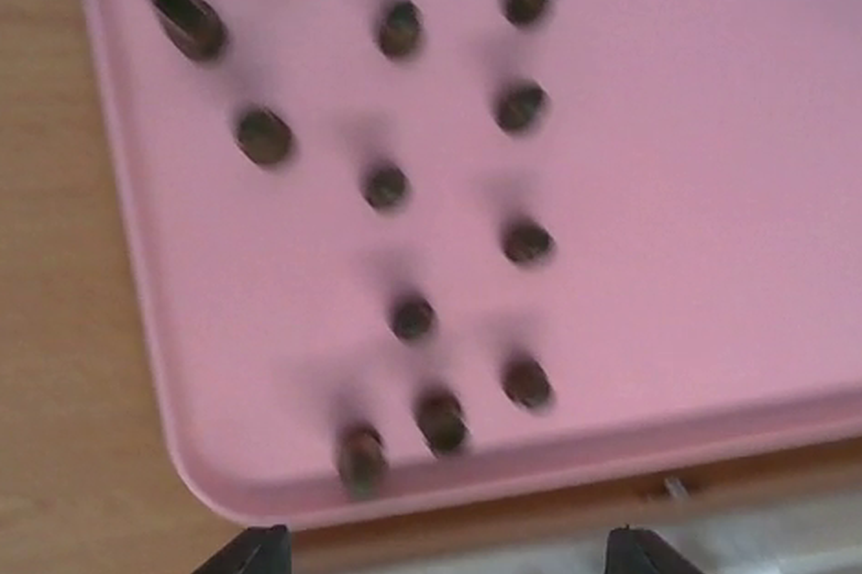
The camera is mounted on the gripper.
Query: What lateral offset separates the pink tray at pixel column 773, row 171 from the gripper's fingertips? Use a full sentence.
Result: The lateral offset of the pink tray from the gripper fingertips is 114 mm to the right.
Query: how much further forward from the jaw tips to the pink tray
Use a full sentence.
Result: The axial distance from the jaws to the pink tray is 180 mm.
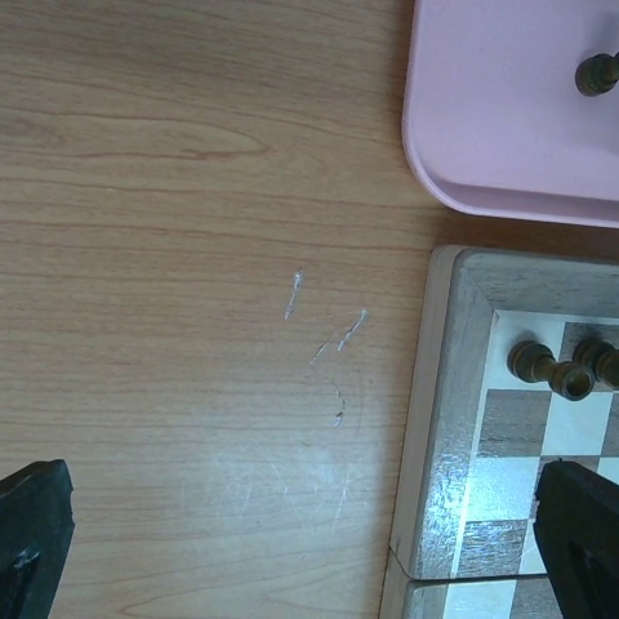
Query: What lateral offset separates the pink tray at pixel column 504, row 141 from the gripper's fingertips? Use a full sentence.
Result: The lateral offset of the pink tray from the gripper fingertips is 84 mm to the right.
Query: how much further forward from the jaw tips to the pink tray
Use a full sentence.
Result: The axial distance from the jaws to the pink tray is 149 mm.
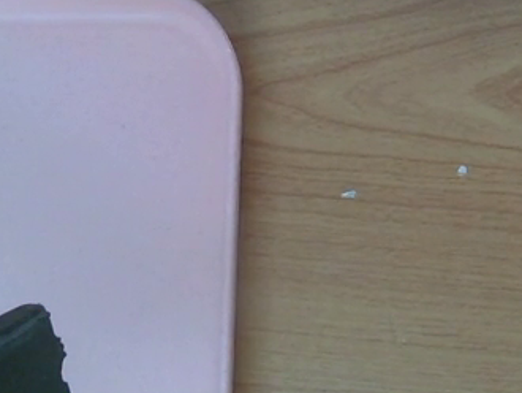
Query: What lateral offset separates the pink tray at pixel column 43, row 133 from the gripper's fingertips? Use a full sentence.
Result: The lateral offset of the pink tray from the gripper fingertips is 106 mm to the left.
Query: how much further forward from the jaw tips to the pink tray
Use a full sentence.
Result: The axial distance from the jaws to the pink tray is 110 mm.
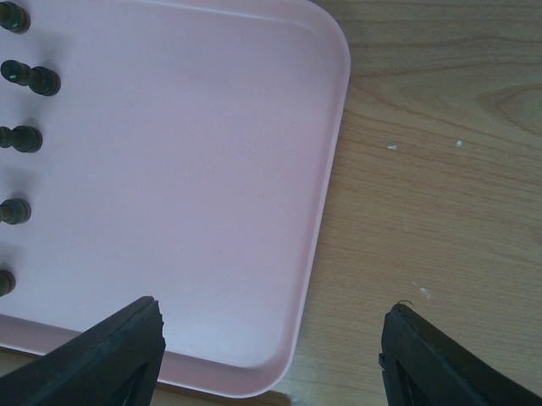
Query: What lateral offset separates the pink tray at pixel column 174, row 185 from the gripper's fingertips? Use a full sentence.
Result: The lateral offset of the pink tray from the gripper fingertips is 60 mm to the left.
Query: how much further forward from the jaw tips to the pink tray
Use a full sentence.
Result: The axial distance from the jaws to the pink tray is 106 mm.
